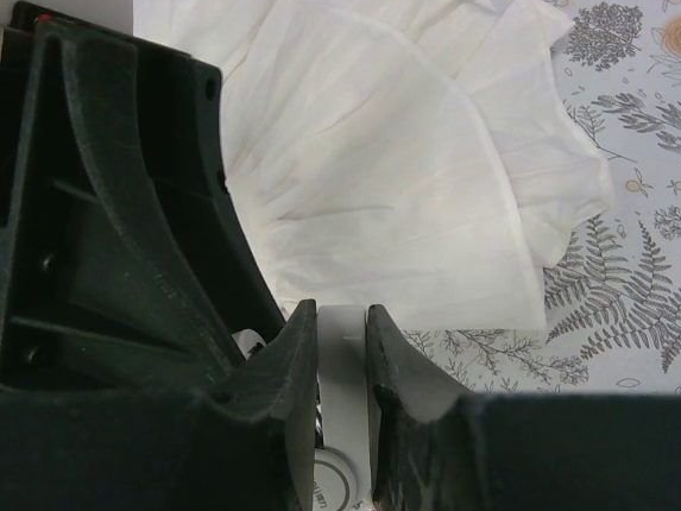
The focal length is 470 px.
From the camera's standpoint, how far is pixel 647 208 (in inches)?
11.99

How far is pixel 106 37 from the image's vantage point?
0.359 feet

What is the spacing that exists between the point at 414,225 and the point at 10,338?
237 millimetres

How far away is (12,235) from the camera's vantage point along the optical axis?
0.113m

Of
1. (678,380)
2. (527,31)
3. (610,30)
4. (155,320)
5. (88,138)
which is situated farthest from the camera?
(610,30)

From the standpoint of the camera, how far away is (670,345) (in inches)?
10.88

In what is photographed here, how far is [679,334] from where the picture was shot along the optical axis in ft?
0.908

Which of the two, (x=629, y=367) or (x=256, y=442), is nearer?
(x=256, y=442)

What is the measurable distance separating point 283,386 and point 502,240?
0.797 feet

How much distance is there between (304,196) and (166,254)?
0.223 m

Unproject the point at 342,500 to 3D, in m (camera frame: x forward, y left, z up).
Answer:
(0.142, -0.001, -0.075)

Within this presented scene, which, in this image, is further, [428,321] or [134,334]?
[428,321]

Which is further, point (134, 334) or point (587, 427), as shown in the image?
point (134, 334)

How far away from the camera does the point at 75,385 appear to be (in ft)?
0.443

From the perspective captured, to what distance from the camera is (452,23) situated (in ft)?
1.189

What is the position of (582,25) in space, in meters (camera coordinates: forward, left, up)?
(0.360, -0.190, 0.181)

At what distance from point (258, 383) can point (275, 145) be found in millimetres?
303

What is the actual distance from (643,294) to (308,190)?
0.234 meters

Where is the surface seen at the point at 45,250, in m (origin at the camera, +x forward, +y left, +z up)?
(0.121, 0.077, 0.001)

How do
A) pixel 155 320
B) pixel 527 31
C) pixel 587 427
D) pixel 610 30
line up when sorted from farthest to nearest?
pixel 610 30
pixel 527 31
pixel 155 320
pixel 587 427

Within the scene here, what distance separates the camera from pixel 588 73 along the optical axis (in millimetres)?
346

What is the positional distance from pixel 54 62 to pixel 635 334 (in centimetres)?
31.9

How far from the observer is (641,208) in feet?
1.002
